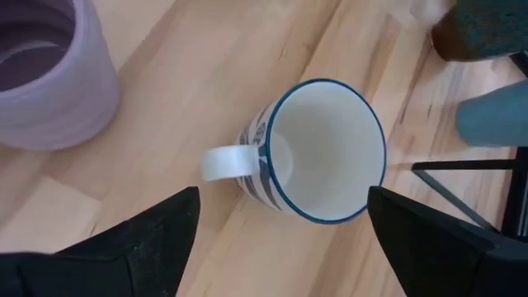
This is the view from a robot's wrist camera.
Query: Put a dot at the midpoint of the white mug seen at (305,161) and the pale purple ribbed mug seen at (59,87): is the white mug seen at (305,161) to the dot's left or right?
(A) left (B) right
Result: (B)
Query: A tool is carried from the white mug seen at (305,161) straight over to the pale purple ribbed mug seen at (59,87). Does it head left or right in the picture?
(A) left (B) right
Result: (A)
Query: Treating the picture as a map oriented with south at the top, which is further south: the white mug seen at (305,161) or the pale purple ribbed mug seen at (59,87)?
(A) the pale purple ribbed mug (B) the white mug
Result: (A)
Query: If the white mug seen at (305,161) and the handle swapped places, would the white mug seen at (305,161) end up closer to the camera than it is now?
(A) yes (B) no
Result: (A)
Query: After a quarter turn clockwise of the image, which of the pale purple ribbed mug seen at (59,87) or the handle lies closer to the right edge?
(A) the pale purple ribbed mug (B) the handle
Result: (A)
